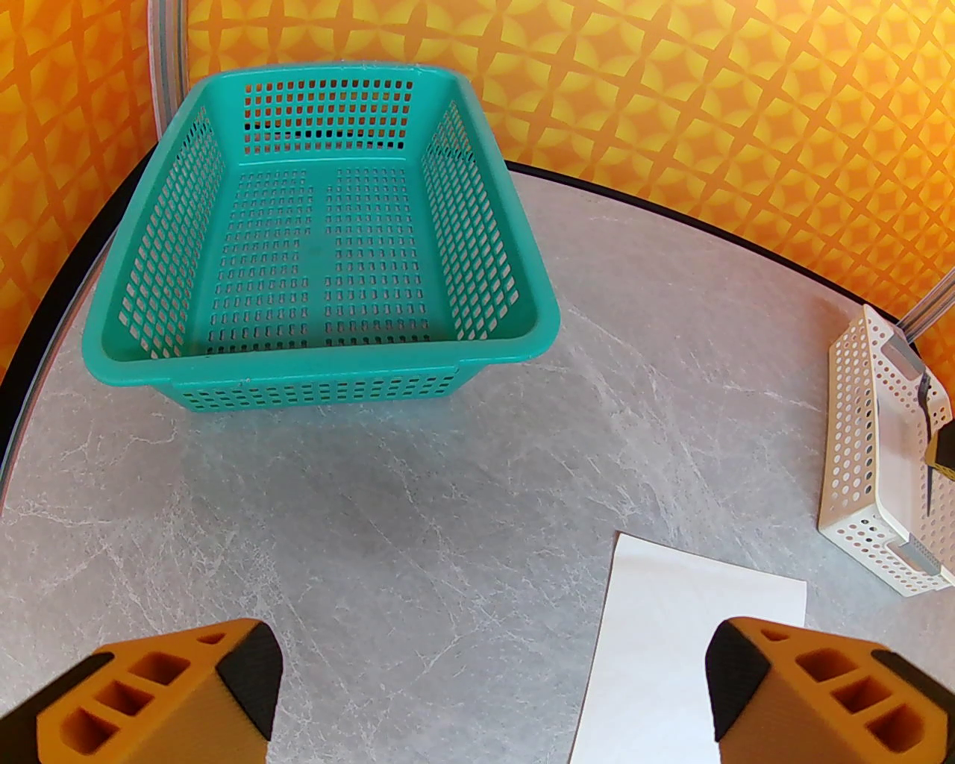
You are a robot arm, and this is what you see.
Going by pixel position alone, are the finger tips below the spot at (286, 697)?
No.
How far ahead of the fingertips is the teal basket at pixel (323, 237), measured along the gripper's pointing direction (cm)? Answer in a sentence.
I'd say 35.4 cm.
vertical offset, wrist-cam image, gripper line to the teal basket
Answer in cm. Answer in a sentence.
That's 2.6 cm up, gripper frame.
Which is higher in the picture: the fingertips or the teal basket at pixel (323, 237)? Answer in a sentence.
In the picture, the teal basket at pixel (323, 237) appears higher than the fingertips.
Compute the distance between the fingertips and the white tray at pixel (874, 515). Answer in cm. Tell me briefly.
39.5 cm from the fingertips.
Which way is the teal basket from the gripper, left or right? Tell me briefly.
Should be left.
